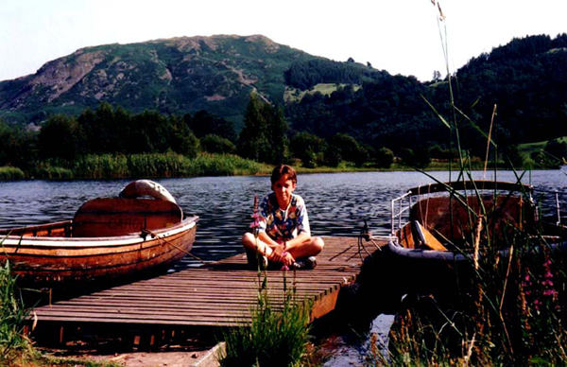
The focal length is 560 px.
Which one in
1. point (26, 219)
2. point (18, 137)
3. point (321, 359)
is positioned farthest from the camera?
point (18, 137)

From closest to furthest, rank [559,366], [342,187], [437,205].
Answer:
1. [559,366]
2. [437,205]
3. [342,187]

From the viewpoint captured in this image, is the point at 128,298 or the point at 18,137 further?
the point at 18,137

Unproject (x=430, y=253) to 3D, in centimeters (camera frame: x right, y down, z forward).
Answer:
(180, 86, 690)

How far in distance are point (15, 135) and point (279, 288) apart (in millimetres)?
67913

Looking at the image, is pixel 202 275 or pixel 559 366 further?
pixel 202 275

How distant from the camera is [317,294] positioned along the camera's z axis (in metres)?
6.75

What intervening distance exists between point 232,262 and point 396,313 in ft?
9.20

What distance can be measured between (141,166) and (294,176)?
4276 cm

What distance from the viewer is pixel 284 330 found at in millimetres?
4699

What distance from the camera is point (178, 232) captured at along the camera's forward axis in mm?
10062

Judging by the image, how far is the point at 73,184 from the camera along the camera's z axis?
138 feet

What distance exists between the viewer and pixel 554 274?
448cm

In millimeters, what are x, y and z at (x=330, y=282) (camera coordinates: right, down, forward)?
(631, 1333, 7590)

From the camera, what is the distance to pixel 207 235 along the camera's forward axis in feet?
57.4

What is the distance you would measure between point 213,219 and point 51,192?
17.8m

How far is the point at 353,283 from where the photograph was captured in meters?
7.95

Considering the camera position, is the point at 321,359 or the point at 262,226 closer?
the point at 321,359

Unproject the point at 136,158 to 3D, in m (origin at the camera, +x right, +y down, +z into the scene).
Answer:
(-12.80, -2.18, 48.97)

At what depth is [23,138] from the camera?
6606cm

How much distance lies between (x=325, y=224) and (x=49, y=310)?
45.3 ft

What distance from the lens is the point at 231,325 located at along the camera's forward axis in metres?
5.45

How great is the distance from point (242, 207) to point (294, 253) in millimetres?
17704
